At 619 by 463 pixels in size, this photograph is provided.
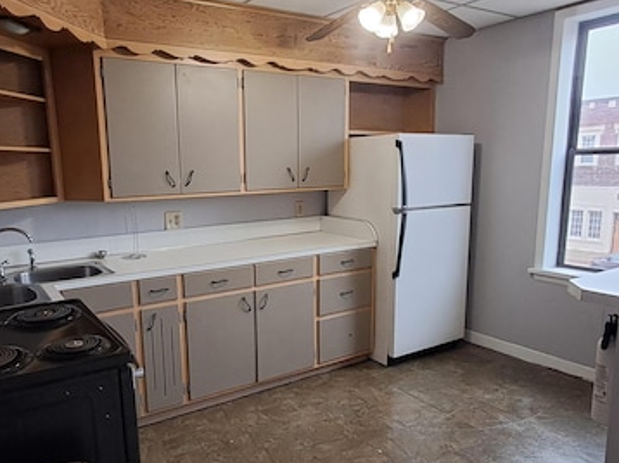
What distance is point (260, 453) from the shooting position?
99.1 inches

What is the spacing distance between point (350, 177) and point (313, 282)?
0.92 m

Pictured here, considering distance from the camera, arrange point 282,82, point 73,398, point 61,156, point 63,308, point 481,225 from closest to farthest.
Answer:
point 73,398
point 63,308
point 61,156
point 282,82
point 481,225

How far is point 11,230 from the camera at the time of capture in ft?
8.80

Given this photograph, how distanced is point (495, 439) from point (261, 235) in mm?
2023

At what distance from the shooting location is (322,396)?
3176mm

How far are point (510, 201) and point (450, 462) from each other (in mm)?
2072

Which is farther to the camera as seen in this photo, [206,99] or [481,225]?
[481,225]

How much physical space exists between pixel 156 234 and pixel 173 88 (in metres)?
0.94

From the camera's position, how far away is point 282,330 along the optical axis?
324 cm

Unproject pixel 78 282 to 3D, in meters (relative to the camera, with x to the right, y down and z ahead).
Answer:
(-1.19, 0.26, 2.47)

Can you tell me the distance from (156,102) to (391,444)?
2.31 metres

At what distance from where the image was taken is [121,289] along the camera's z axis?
2.58m

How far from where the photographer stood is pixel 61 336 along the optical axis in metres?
1.60

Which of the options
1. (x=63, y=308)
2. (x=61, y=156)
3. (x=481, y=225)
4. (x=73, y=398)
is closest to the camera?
(x=73, y=398)

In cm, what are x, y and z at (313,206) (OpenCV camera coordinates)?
(2, -19, 409)

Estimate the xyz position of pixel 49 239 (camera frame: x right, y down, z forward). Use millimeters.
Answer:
(-1579, 49, 2904)

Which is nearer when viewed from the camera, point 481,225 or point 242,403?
point 242,403

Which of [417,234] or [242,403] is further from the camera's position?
[417,234]

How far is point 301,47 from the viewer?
138 inches

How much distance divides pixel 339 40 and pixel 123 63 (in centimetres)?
160

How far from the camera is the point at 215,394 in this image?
2995 millimetres

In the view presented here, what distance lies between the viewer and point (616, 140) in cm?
345
